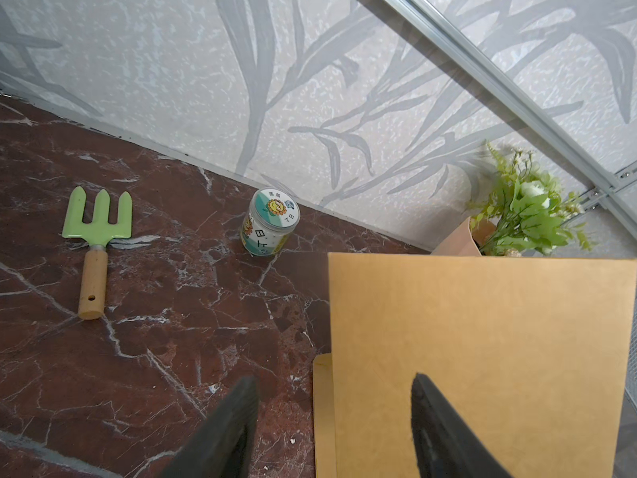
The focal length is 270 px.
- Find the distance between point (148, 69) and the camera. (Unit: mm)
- Around 442mm.
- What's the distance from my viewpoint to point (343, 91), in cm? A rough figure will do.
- The camera is 48cm from point (343, 91).
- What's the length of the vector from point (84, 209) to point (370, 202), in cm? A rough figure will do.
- Approximately 55cm.
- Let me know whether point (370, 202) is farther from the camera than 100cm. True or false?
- false
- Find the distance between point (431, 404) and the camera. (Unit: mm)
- It's 75mm away.
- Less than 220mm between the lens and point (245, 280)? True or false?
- false
